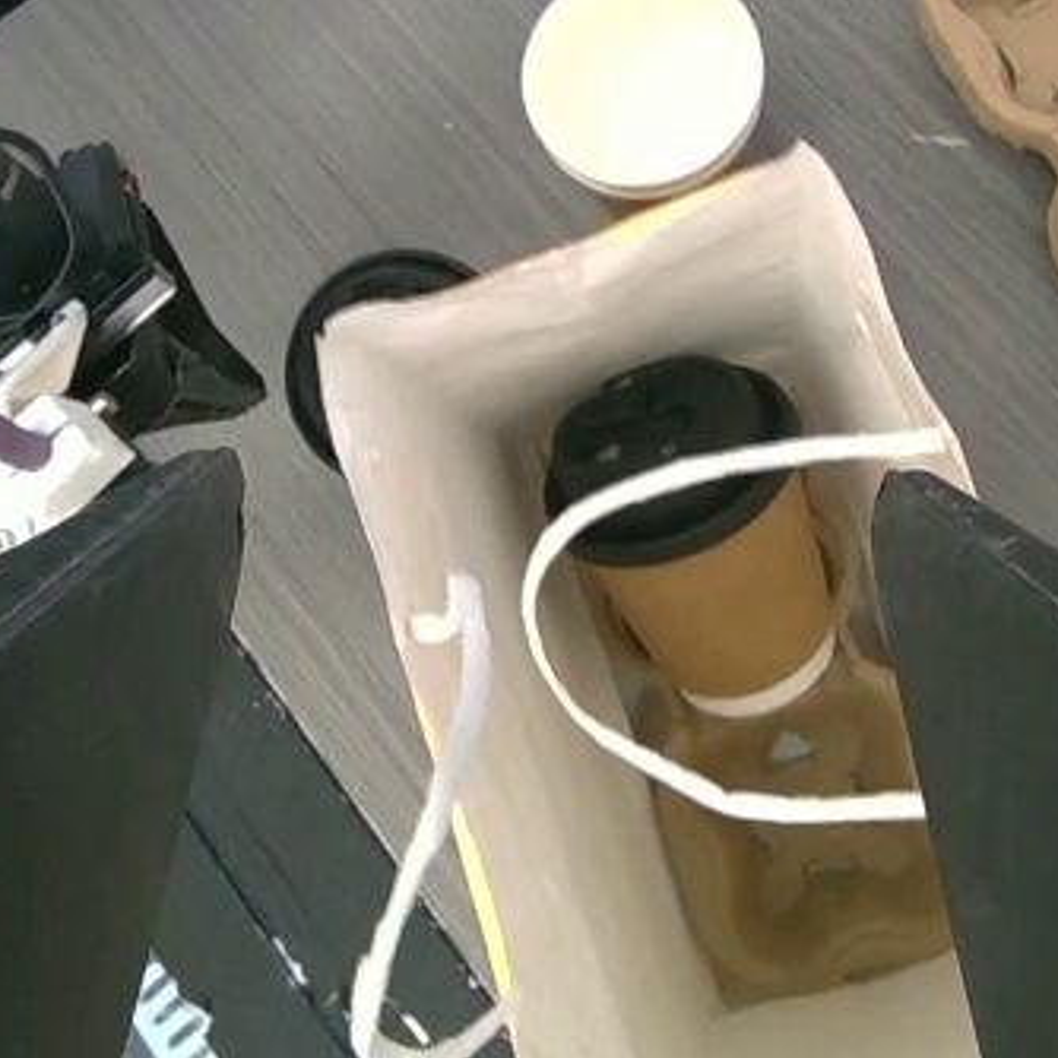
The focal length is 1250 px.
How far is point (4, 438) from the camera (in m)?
0.23
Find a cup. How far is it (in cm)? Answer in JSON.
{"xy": [644, 64], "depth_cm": 45.5}
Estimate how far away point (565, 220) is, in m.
0.56
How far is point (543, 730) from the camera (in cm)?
32.2
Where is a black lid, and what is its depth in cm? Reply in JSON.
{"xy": [391, 274], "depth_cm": 45.1}
